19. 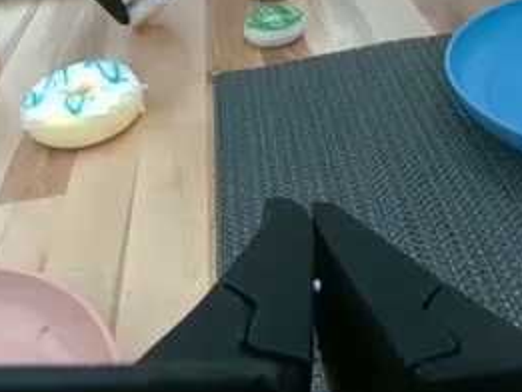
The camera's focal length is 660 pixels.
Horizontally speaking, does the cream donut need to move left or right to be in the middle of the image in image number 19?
right

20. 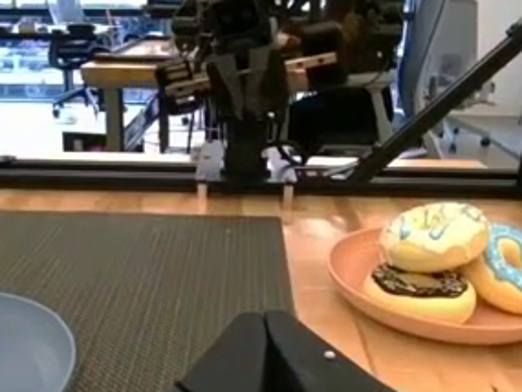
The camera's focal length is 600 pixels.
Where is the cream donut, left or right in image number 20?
right

